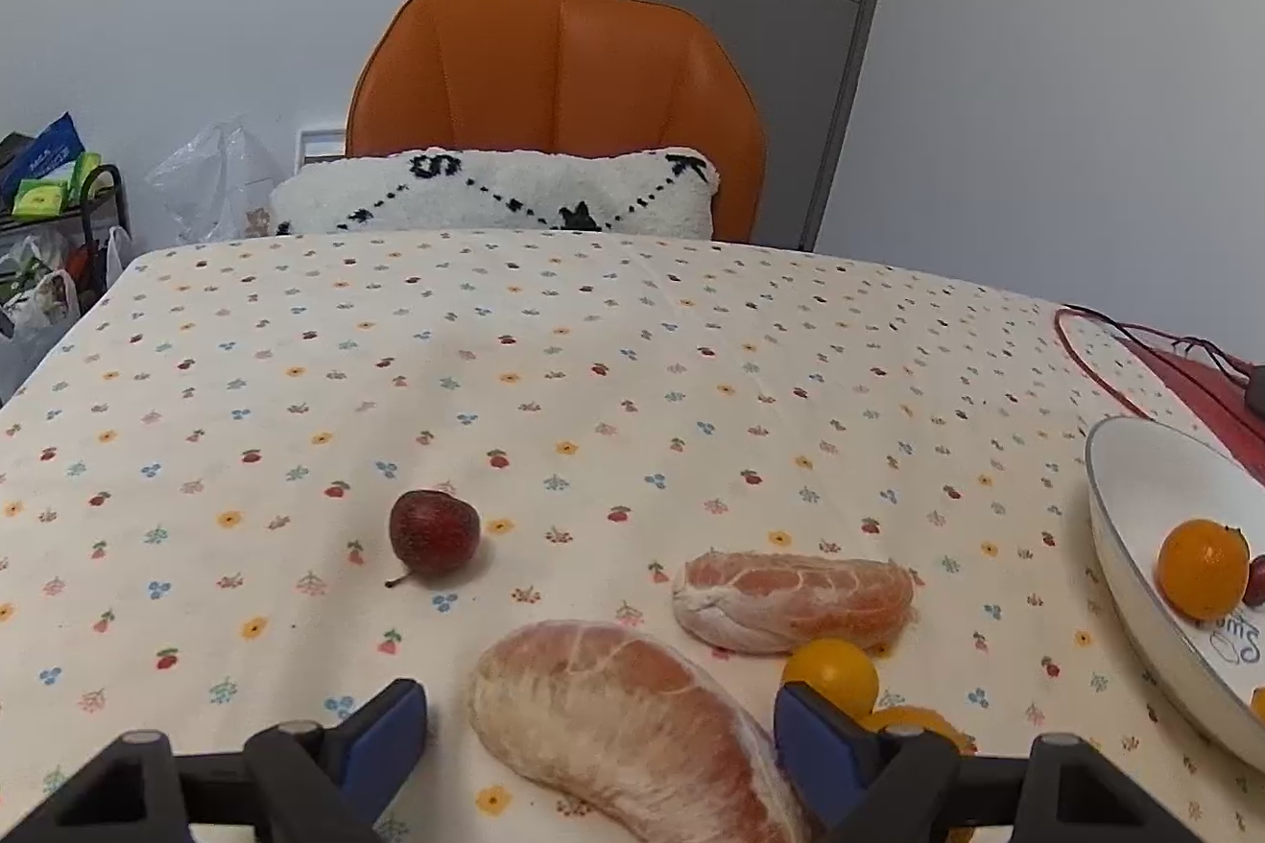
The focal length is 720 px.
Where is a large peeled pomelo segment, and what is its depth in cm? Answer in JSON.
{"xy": [633, 749], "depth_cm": 14.3}
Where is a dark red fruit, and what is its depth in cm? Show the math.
Position in the image: (434, 530)
Opposite edges: (389, 536), (482, 536)
Size in the image = 482 - 389 = 93 px
Actual size ≈ 2.6 cm
Distance = focal length × actual size / size in the image = 720 × 2.6 / 93 = 20.1 cm
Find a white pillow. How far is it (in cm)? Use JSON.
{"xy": [499, 193], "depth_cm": 65.6}
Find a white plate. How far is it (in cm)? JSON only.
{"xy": [1113, 548], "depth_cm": 19.6}
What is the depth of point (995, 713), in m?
0.185
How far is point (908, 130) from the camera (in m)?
1.406
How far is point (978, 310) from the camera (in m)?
0.447
